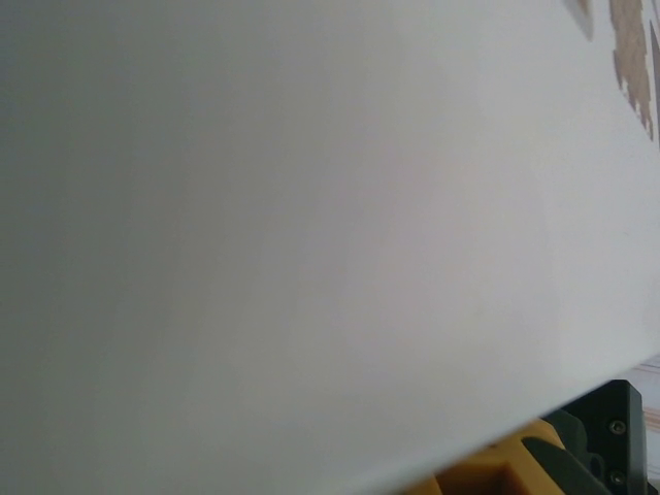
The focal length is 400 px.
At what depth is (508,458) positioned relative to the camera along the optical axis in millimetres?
58

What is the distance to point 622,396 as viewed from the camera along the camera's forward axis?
133 millimetres

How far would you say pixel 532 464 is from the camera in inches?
2.20

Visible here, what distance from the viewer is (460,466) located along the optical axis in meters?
0.054
